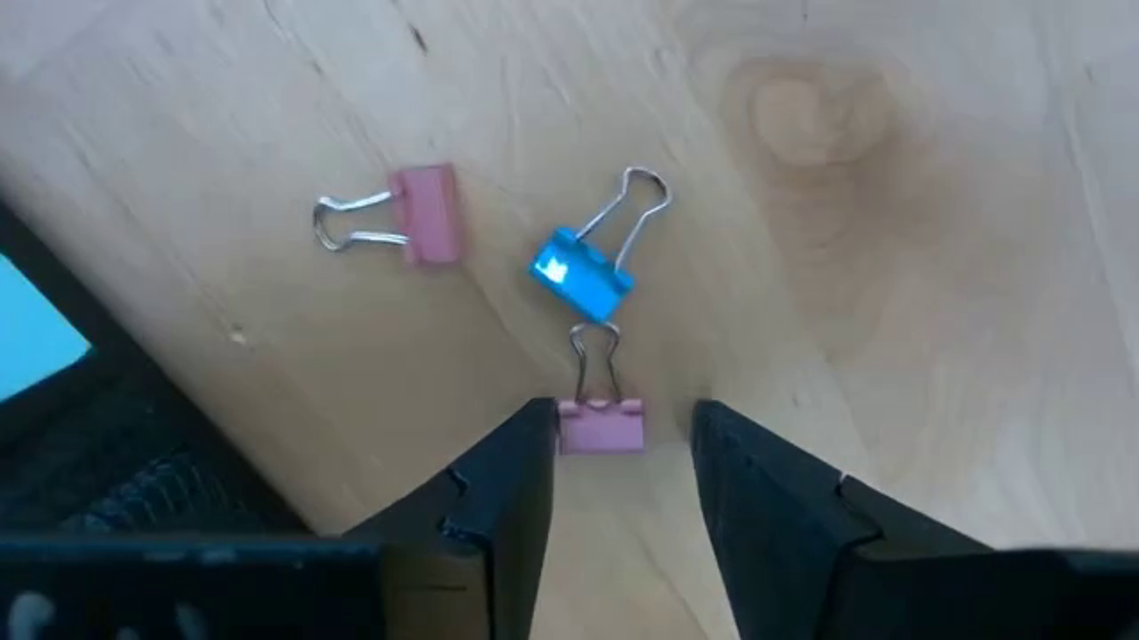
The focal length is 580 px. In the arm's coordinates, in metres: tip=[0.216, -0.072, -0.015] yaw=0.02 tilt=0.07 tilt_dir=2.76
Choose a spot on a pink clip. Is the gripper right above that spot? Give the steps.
Pink clip: pixel (602, 422)
Going straight down, the gripper lands at: (627, 426)
Offset right in the picture ~ -0.005 m
Offset up in the picture ~ 0.005 m
Picture right, in the arm's axes = (cos(yaw), sin(yaw)) = (cos(0.02), sin(0.02)) = (1.000, 0.020)
Picture up, in the arm's axes = (-sin(yaw), cos(yaw)) = (-0.020, 1.000)
Move = offset right * picture right + offset up * picture up = -0.005 * (1.000, 0.020) + 0.005 * (-0.020, 1.000) = (-0.005, 0.005) m
New position = tip + move = (0.216, -0.072) + (-0.005, 0.005) = (0.211, -0.067) m
Length of the move = sqrt((-0.005)**2 + 0.005**2) = 0.007 m
Lined up (within 0.02 m)? 0.007 < 0.02, so yes
